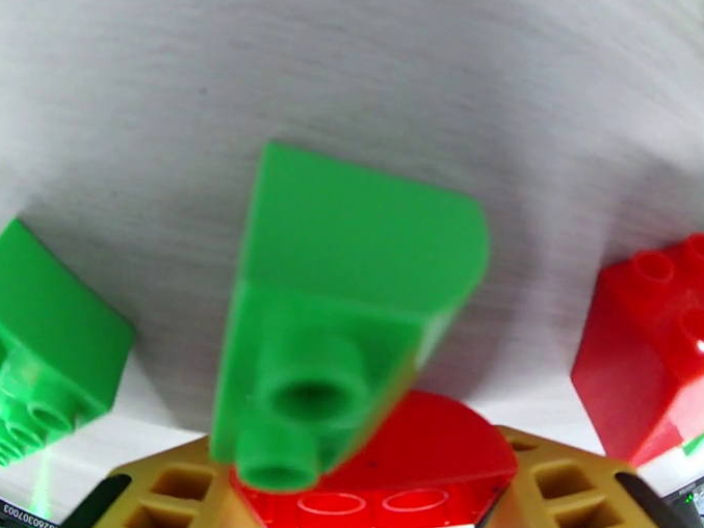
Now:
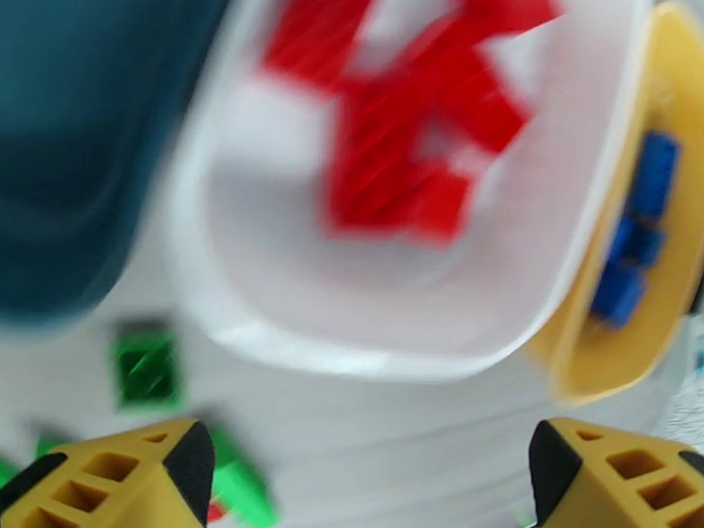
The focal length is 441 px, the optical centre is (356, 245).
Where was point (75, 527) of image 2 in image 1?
on the gripper
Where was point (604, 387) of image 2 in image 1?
out of view
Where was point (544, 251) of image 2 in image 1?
out of view
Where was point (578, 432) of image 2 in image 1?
on the gripper
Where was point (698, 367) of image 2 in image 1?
out of view
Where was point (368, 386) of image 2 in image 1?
out of view
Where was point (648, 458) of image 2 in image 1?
on the gripper
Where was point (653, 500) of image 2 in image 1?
on the gripper
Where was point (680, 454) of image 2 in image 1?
on the gripper
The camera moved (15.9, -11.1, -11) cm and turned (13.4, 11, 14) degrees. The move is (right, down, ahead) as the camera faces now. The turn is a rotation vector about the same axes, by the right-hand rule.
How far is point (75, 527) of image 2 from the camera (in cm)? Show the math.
Same point in image 1: it moves with the camera, so can't triangulate
Depth by eye ≈ 4.4 cm
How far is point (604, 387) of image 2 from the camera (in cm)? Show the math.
Same point in image 1: out of view, so can't triangulate
Depth by eye ≈ 24.3 cm
